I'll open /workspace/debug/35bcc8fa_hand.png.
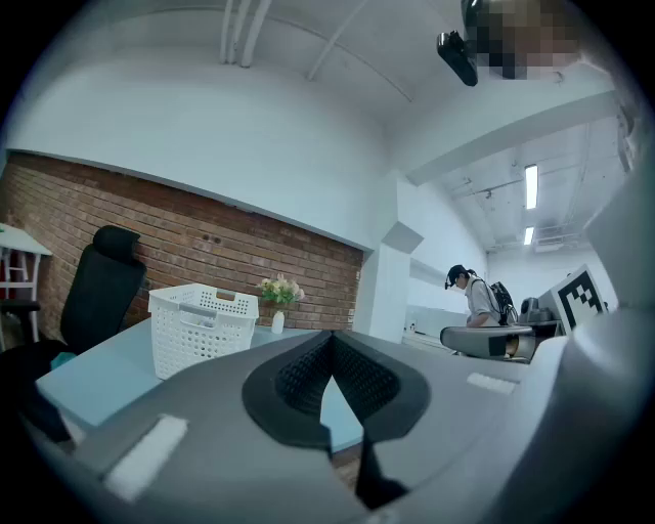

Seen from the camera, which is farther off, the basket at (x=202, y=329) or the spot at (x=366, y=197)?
the spot at (x=366, y=197)
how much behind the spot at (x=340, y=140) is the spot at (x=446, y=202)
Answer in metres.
1.048 metres
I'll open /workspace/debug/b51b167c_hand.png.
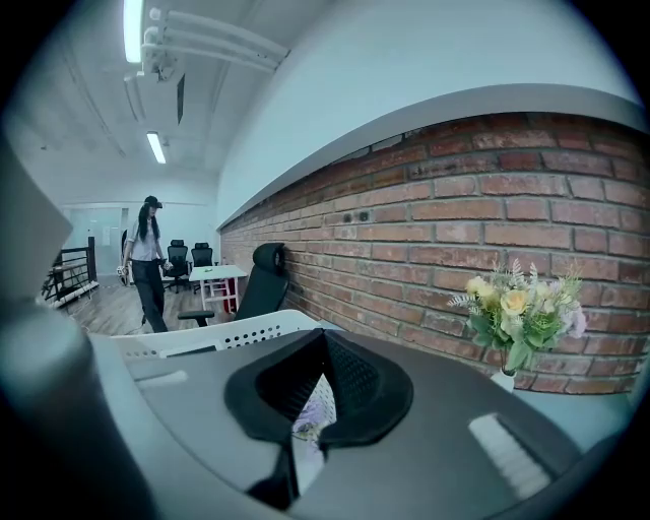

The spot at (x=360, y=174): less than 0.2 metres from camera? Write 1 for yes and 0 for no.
0
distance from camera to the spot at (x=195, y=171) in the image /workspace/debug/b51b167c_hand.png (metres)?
2.846 metres
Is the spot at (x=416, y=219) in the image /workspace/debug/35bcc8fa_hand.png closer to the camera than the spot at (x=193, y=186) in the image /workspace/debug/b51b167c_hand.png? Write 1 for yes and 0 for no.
1
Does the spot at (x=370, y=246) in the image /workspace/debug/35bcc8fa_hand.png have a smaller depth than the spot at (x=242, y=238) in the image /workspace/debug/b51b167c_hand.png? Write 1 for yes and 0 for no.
1
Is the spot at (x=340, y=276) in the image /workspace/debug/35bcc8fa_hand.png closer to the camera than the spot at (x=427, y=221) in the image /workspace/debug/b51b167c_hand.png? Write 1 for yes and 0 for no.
0
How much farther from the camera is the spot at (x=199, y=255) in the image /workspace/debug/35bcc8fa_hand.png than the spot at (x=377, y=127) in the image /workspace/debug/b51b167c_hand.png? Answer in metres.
0.391 metres
